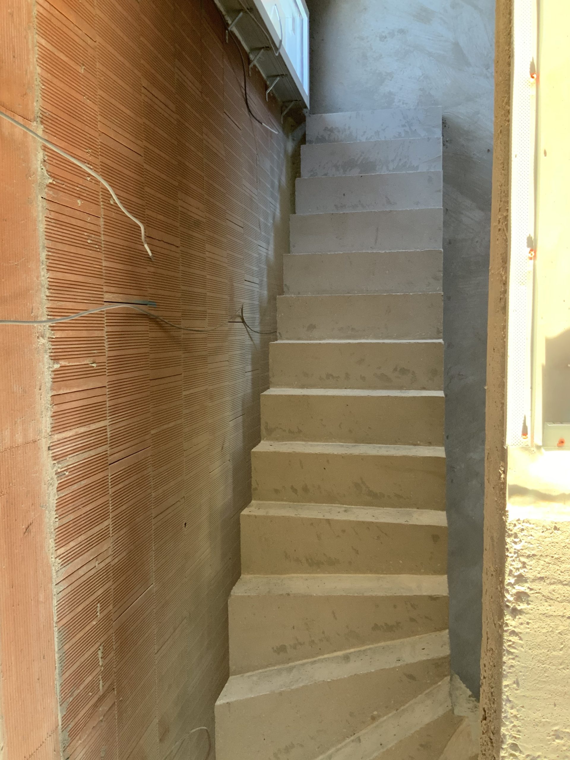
Does the camera see the spot at <513, 570> at a greater distance than the concrete stair step at <327, 615>? Return a boolean. Answer: False
Let me check the distance from the concrete stair step at <327, 615> to the stair tread at <335, 665>. [meters] No need to be exact. Answer in a sentence. Answer: In the real scene, the concrete stair step at <327, 615> and the stair tread at <335, 665> are separated by 0.2 meters, point to point.
I need to know if the stair tread at <335, 665> is closer than 4 meters to the camera. Return a boolean. Answer: True
Need to know if the spot at <310, 129> is further from the camera than the spot at <96, 58>. Return a boolean. Answer: True
What's the distance to the top step at <373, 125> from the camera position? [meters] No need to be exact. Answer in a sentence. Answer: The top step at <373, 125> has a depth from the camera of 4.1 meters.
